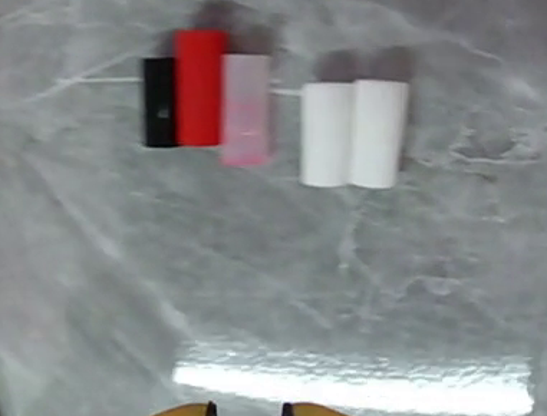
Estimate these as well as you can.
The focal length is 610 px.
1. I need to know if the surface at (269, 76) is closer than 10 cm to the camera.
no
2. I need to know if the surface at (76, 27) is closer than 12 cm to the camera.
no
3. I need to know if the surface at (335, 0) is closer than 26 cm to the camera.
yes
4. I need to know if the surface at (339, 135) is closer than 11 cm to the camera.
no
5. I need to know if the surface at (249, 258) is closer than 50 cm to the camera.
yes
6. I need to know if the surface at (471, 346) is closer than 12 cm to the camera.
no
